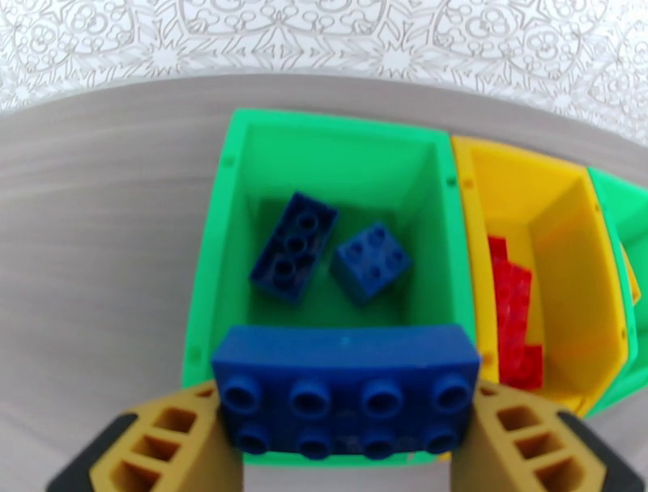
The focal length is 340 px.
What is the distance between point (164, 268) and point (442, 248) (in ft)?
0.571

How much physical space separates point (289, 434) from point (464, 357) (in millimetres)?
46

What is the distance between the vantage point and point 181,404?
69mm

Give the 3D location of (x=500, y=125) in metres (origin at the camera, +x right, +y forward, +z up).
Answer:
(0.165, 0.304, 0.112)

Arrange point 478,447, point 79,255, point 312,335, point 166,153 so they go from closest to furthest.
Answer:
point 478,447, point 312,335, point 79,255, point 166,153

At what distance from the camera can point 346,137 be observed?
175 mm

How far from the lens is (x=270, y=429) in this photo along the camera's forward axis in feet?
0.231

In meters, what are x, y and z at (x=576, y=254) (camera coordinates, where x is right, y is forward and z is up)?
(0.169, 0.195, -0.014)

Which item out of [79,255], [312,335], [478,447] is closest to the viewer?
[478,447]

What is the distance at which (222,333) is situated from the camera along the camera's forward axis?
136 mm

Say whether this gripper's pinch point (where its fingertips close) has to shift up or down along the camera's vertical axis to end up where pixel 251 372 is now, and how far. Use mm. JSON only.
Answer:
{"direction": "up", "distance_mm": 18}

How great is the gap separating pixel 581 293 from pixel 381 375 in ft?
0.649

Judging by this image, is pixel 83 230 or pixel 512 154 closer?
pixel 512 154

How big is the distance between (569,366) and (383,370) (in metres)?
0.202

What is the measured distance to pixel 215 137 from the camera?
0.822 feet

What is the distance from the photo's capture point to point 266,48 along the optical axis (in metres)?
0.292

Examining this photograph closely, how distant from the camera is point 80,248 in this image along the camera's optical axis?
196 mm

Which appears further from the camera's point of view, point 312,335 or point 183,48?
point 183,48

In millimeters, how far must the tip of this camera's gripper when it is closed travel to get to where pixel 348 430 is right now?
20

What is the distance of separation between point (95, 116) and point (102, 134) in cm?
3.2

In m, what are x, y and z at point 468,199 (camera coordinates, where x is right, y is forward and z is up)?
(0.065, 0.161, 0.018)

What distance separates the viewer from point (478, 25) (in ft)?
0.872

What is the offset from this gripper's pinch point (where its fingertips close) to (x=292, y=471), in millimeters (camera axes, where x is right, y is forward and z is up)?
(-31, 73, -95)

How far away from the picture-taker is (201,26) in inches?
9.98

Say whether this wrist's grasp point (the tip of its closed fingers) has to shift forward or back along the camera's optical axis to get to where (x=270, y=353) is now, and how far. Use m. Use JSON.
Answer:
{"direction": "back", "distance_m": 0.017}

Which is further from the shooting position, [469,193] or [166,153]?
[166,153]

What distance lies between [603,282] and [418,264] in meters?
0.130
